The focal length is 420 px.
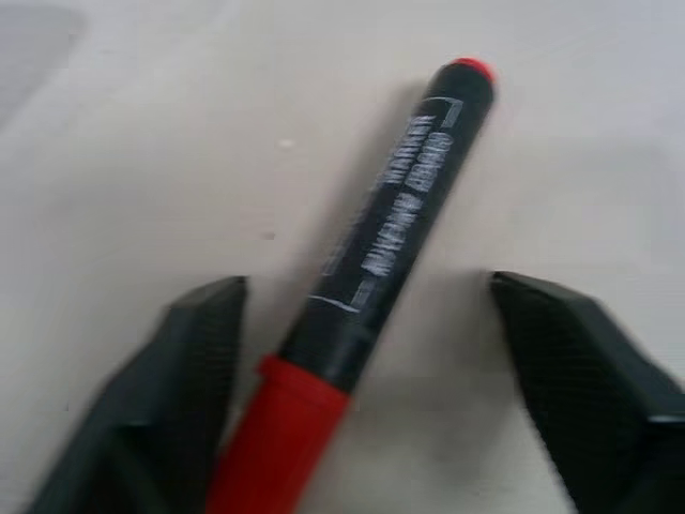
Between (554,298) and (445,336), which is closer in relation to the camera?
(554,298)

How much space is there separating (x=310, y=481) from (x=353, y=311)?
0.041 m

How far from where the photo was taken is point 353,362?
89mm

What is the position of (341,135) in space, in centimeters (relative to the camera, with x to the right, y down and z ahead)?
(0.2, -3.6, 12.4)

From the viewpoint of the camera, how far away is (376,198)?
10.0cm

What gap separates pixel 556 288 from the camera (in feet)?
0.267

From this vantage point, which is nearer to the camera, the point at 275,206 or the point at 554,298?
the point at 554,298

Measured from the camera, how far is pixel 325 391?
84 millimetres

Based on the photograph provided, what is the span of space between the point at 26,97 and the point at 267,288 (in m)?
0.105

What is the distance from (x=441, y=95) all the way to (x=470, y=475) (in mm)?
92

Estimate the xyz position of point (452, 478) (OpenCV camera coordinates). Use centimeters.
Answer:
(2.6, 4.9, 9.3)

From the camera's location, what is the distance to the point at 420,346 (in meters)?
0.105

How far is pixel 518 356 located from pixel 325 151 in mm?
75

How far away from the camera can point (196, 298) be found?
3.10 inches

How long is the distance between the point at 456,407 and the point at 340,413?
30 millimetres

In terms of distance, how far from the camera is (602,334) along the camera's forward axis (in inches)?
2.64

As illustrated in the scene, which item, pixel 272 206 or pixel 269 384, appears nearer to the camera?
pixel 269 384

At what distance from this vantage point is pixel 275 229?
0.116 m

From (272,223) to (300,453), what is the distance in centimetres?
6.0

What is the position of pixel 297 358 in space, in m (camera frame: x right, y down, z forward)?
(-0.008, 0.021, 0.085)

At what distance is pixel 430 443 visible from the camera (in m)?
0.097
